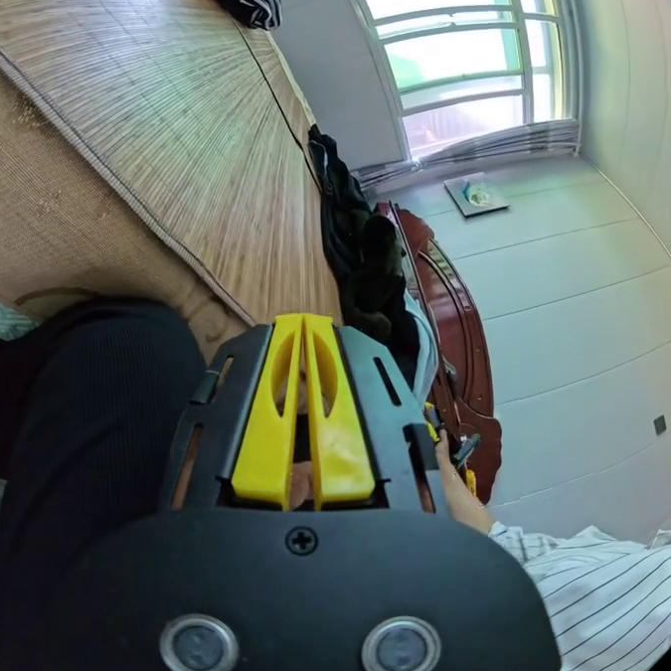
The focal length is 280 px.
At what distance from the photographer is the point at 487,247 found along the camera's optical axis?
185.9 cm

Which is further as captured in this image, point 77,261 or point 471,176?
point 471,176

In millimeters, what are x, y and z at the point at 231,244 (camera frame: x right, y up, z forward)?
(-110, 97, 272)

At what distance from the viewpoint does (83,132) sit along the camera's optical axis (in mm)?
102

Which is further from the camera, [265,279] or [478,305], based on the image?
[478,305]

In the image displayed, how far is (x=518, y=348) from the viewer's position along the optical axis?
149.5 cm

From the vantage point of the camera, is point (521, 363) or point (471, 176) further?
point (471, 176)

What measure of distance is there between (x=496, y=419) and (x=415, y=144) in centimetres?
236.1

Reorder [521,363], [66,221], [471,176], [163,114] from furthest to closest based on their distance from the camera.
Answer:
1. [471,176]
2. [521,363]
3. [163,114]
4. [66,221]

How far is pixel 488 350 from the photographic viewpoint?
5.143ft

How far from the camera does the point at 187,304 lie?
21.9 cm

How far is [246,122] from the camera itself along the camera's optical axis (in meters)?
0.378

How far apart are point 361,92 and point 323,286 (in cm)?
209.7

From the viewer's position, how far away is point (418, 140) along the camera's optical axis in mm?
2153

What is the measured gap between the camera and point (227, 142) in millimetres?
302

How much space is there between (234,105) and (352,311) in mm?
547

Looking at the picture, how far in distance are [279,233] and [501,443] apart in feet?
4.827

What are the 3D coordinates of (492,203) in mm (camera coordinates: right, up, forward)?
(1345, 1077, 1990)

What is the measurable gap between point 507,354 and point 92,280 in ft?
5.990

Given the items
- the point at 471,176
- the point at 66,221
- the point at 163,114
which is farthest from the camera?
the point at 471,176

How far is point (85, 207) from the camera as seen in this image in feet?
0.415

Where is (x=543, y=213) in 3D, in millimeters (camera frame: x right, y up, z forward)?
(1715, 950, 1786)

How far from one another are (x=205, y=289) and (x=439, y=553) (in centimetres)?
24.0
